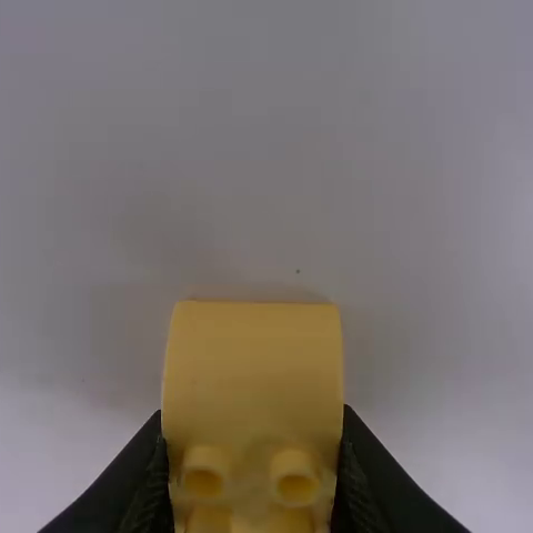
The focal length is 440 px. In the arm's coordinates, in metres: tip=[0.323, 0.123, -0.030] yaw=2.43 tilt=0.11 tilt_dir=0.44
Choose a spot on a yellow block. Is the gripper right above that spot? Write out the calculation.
Yellow block: pixel (254, 366)
Where the gripper would land: (254, 431)
Gap right in the image ≈ 0.000 m
Gap up in the image ≈ 0.024 m
Image right, in the arm's axes = (cos(yaw), sin(yaw)) = (cos(2.43), sin(2.43)) = (-0.757, 0.653)
Image up, in the arm's axes = (-sin(yaw), cos(yaw)) = (-0.653, -0.757)
Move = gap right × image right + gap up × image up = 0.000 × (-0.757, 0.653) + 0.024 × (-0.653, -0.757) = (-0.016, -0.018) m
Target = tip + move = (0.323, 0.123) + (-0.016, -0.018) = (0.307, 0.105) m
Distance to move = √((-0.016)² + (-0.018)²) = 0.024 m
Lined up (within 0.02 m)? 0.024 ≥ 0.02, so no
